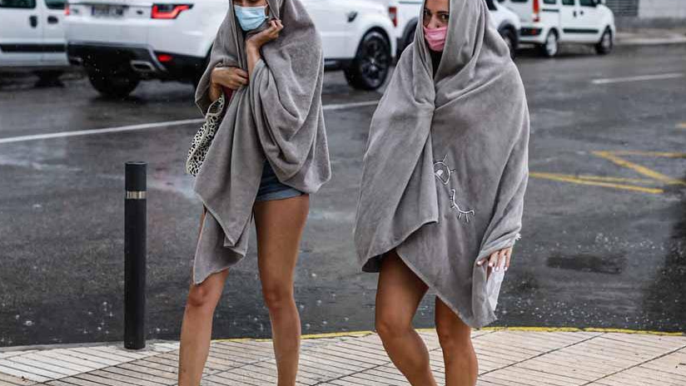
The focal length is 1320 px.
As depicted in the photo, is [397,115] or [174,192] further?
[174,192]

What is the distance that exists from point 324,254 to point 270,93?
3.99 meters

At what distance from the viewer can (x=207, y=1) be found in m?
16.3

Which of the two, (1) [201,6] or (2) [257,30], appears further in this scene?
(1) [201,6]

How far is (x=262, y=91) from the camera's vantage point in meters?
4.66

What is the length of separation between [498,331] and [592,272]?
1.86 meters

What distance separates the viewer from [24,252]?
27.2 feet

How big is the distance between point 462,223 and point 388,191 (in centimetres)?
27

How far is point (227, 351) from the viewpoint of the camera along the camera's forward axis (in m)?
6.09

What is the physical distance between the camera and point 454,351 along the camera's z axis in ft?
15.1

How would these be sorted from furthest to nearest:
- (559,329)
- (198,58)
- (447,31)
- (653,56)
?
(653,56)
(198,58)
(559,329)
(447,31)

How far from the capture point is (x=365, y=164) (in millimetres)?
4542

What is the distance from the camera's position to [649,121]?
16053 mm

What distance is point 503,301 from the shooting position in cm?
749

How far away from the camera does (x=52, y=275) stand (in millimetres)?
7732

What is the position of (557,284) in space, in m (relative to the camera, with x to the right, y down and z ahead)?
(1.29, 0.55, 7.94)

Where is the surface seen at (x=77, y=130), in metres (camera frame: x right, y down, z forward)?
(-2.80, -0.66, 13.85)

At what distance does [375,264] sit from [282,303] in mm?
430

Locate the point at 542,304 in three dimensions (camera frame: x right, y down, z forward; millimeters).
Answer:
(1119, 629, 7427)

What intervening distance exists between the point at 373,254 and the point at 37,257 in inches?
165

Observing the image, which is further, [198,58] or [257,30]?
[198,58]

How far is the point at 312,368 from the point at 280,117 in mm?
1588

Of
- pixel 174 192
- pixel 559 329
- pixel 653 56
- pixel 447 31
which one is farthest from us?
pixel 653 56
